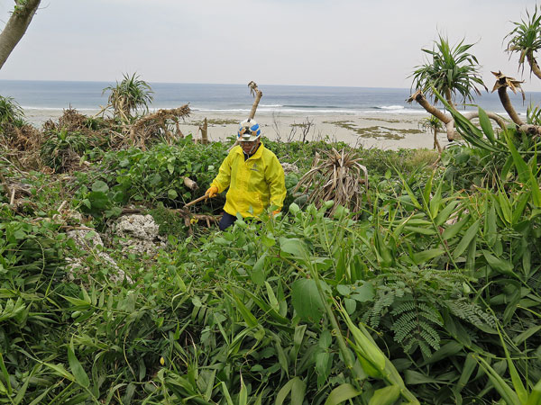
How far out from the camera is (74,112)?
9367mm

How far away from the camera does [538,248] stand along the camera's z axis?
117 centimetres

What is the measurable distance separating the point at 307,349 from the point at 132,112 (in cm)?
1073

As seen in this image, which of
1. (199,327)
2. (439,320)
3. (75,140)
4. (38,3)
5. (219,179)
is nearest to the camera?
(439,320)

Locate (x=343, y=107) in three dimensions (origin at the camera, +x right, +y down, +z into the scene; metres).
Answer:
(12.86, -16.85, 64.81)

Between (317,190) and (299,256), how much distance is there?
10.1ft

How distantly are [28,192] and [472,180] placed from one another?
442 centimetres

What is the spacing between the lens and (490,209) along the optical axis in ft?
4.30

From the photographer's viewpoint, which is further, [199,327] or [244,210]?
[244,210]

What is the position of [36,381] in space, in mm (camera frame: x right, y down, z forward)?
(-1073, 821, 1678)

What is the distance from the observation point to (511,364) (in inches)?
31.8

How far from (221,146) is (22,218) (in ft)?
11.7

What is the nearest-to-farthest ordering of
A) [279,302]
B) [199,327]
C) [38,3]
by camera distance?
[279,302]
[199,327]
[38,3]

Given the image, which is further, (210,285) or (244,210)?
(244,210)

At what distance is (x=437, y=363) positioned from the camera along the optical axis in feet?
3.66

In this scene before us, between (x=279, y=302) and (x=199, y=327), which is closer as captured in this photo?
(x=279, y=302)

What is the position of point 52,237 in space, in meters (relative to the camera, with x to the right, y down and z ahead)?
(-1.72, 0.27, 2.88)

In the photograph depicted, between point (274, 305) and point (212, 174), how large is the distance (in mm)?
4440

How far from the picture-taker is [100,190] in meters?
4.62

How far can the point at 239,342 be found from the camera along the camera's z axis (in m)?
1.29

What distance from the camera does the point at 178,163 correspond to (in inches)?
219

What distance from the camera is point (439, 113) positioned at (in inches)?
96.3

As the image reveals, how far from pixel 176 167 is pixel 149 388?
425 centimetres
